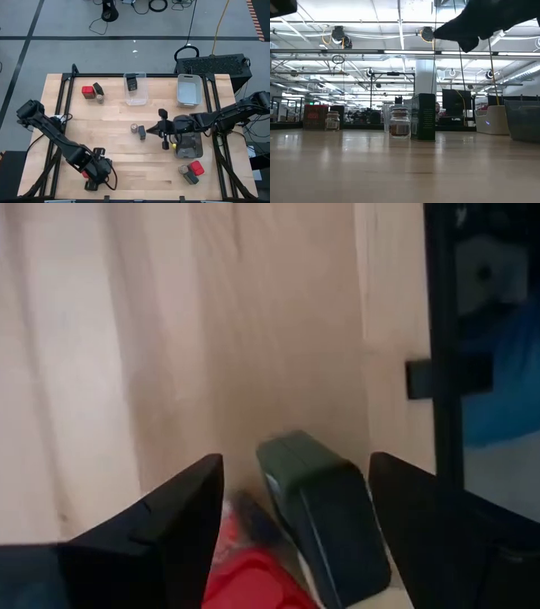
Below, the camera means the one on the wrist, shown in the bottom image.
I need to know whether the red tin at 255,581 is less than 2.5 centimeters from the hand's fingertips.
No.
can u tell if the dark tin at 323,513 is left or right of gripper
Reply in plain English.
For alignment with the dark tin at 323,513, the direction of travel is right.
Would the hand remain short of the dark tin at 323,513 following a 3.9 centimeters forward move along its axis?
No.
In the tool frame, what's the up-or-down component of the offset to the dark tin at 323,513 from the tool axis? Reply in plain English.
The end-effector-frame vertical offset from the gripper line to the dark tin at 323,513 comes out to 2.9 centimeters down.
